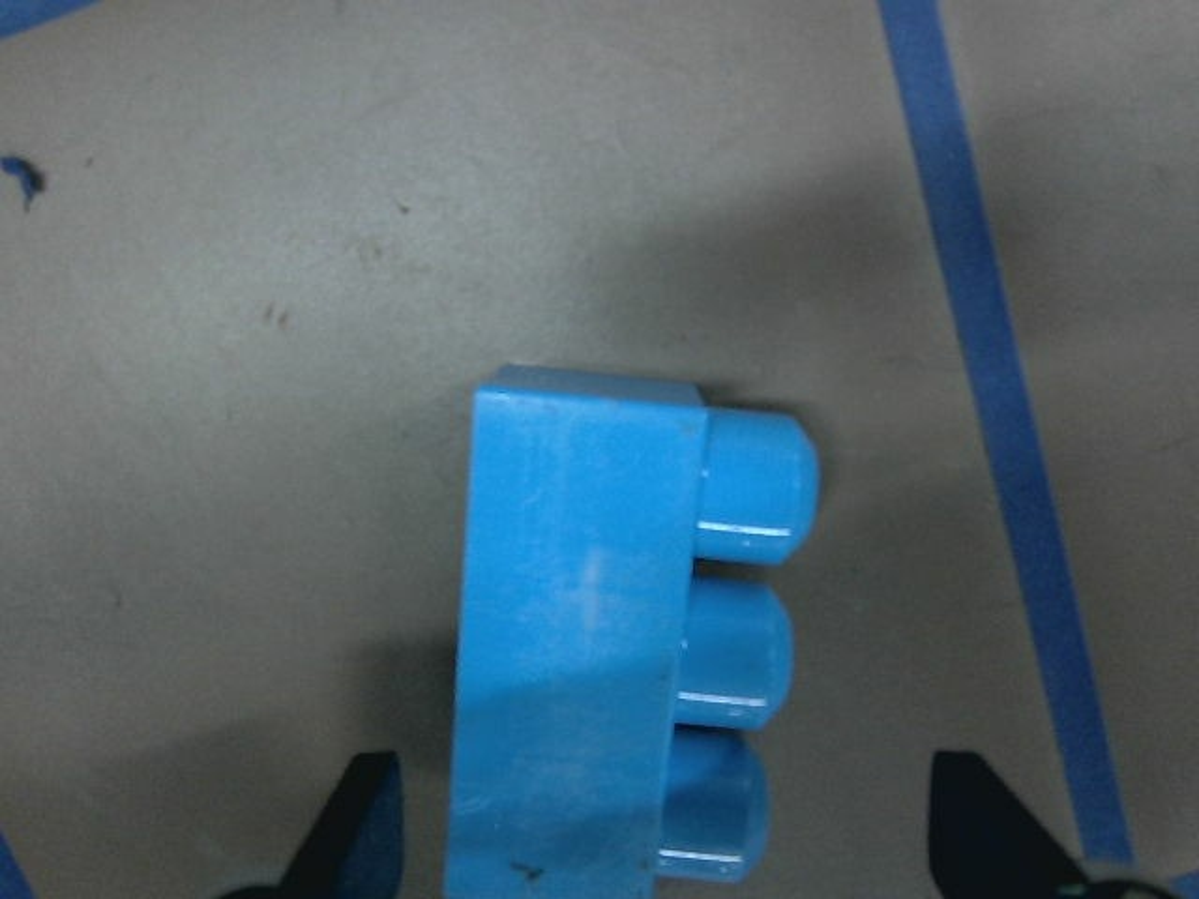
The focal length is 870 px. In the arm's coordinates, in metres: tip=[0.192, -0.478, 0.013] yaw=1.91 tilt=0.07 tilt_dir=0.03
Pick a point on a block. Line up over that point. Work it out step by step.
Block: pixel (581, 658)
Spot straight below the gripper: (671, 764)
Gap right in the image ≈ -0.016 m
Gap up in the image ≈ 0.025 m
Image right, in the arm's axes = (cos(yaw), sin(yaw)) = (cos(1.91), sin(1.91)) = (-0.333, 0.943)
Image up, in the arm's axes = (-sin(yaw), cos(yaw)) = (-0.943, -0.333)
Move = gap right × image right + gap up × image up = -0.016 × (-0.333, 0.943) + 0.025 × (-0.943, -0.333) = (-0.018, -0.023) m
New position = tip + move = (0.192, -0.478) + (-0.018, -0.023) = (0.174, -0.501) m
Length of the move = √((-0.018)² + (-0.023)²) = 0.029 m
Already lined up (within 0.02 m)? 0.029 ≥ 0.02, so no
